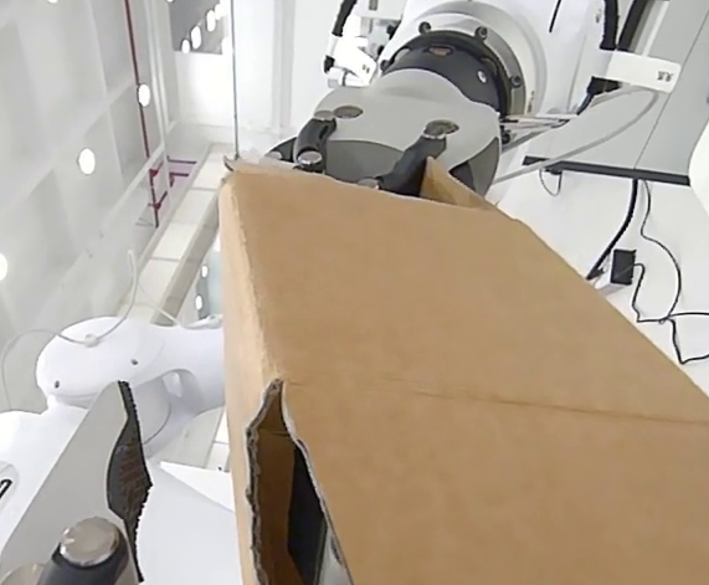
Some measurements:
1. Pixel (316, 333) and pixel (683, 216): distance?
A) 51 centimeters B) 209 centimeters C) 25 centimeters D) 103 centimeters
B
2. Pixel (153, 113) and the carton located at (497, 436): distance?
A) 227 centimeters B) 331 centimeters C) 481 centimeters D) 700 centimeters
D
3. Pixel (476, 390) and pixel (258, 103): distance?
A) 679 centimeters B) 455 centimeters
A
4. Pixel (91, 129) and pixel (391, 124): distance?
A) 313 centimeters B) 595 centimeters
B
